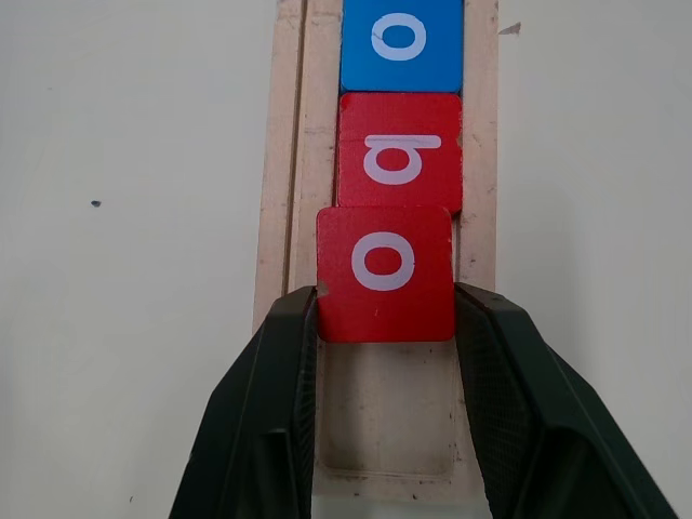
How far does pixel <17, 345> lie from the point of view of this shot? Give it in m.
The camera is 0.114 metres from pixel <17, 345>.
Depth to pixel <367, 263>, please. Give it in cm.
Pixel <367, 263> sits about 9.2 centimetres away.
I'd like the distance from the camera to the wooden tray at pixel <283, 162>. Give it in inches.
The wooden tray at pixel <283, 162> sits about 4.4 inches away.
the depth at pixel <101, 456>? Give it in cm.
Somewhere near 11.0 centimetres.
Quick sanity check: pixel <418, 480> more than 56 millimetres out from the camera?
Yep.
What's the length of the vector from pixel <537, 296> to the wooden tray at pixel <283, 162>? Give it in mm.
I get 75 millimetres.
